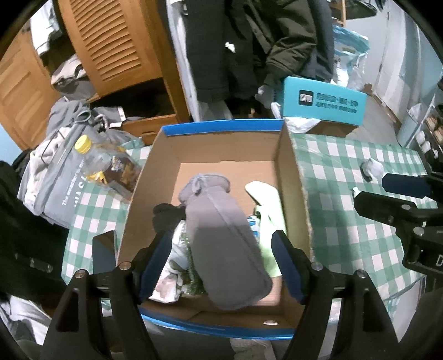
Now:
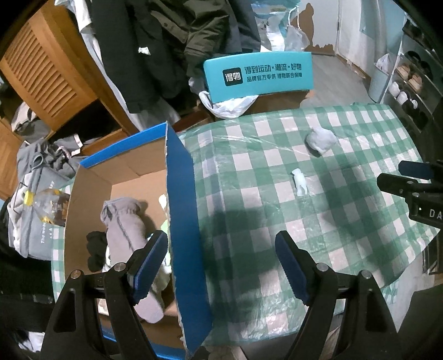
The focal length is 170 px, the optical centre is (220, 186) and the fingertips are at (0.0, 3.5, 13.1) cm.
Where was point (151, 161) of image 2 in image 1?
[245, 149]
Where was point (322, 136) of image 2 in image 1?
[376, 166]
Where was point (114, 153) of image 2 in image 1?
[210, 129]
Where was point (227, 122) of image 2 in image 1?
[306, 136]
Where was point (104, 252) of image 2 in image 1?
[175, 230]
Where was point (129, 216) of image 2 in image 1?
[226, 195]
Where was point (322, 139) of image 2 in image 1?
[376, 168]
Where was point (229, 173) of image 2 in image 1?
[312, 179]
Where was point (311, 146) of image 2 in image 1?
[365, 172]
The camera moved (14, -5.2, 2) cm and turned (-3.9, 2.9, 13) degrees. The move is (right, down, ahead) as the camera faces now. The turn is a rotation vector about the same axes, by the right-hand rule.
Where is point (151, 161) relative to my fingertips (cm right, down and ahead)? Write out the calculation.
Match in image 1: (245, 149)
Lens distortion: too large to triangulate
Depth by eye ≈ 30.0 cm
Right of the camera ≈ -13.1 cm
Down from the camera ≈ -4.8 cm
From the fingertips = (right, down, depth) - fingertips = (-13.1, -4.8, 30.0) - (0.0, 3.5, 13.1) = (-13.1, -8.3, 16.9) cm
Between the fingers? no
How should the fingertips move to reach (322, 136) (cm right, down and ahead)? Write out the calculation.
Match in image 1: (376, 166)
Lens distortion: too large to triangulate
Depth by eye ≈ 25.5 cm
Right of the camera ≈ 18.1 cm
Down from the camera ≈ -8.9 cm
From the fingertips = (right, down, depth) - fingertips = (18.1, -8.9, 25.5) - (0.0, 3.5, 13.1) = (18.1, -12.4, 12.4) cm
Between the fingers? no
